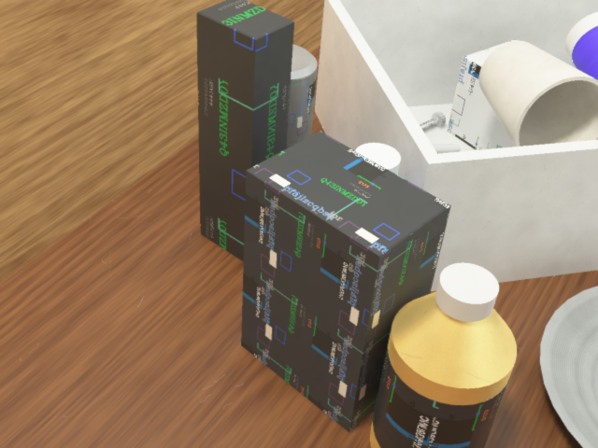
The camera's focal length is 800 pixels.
Input: Work out how far the bottle near [445, 366] is from the camera's viewpoint. Use millimeters. Reply in plain English.
Output: I'd estimate 410 mm.
Input: What is the direct line distance between the bottle near [445, 366] and the box near [333, 269] (millimeters)? Reply in plain English.
Output: About 79 mm, straight-line.
Input: Tell me how far it is between the point at [491, 255] and the bolt near [434, 120]. Use millimeters. Reply in plain English.
Output: It comes to 213 mm.
Input: Which of these is closer to the viewer: the bolt near [434, 120] or the box near [333, 269]? Reply in plain English.
Output: That's the box.
Input: Which one's further back, the point at [150, 259] or the point at [56, 379]? Reply in plain English.
Output: I think the point at [150, 259].
